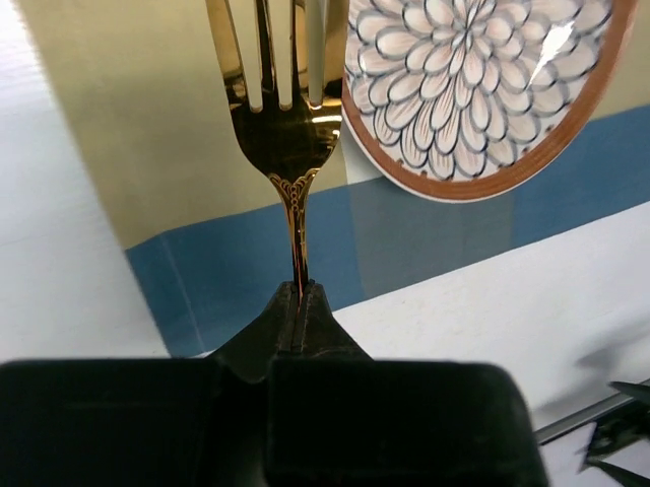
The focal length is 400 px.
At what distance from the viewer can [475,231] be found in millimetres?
323

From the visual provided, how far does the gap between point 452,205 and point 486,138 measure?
0.177 ft

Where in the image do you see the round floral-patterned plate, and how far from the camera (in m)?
(477,81), 0.261 m

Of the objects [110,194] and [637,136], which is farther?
[637,136]

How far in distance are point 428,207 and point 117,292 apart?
0.726 ft

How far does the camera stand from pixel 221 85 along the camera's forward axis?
0.717ft

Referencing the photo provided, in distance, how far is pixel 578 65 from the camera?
265 millimetres

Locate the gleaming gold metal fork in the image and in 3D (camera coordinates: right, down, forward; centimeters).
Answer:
(284, 132), at (-0.9, -3.2, 11.1)

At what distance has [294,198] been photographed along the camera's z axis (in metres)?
0.119

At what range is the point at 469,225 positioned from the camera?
0.318m

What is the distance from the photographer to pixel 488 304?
0.368 meters

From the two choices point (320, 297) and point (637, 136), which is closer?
point (320, 297)

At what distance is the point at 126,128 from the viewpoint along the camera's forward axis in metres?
0.212

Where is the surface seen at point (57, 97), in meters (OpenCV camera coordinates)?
(-0.130, -0.075, 0.196)

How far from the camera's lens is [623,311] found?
1.483 ft

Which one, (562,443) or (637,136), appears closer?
(637,136)

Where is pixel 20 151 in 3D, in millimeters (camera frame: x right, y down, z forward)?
(-151, -49, 201)

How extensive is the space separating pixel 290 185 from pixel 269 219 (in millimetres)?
144

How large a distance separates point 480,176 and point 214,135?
178 mm
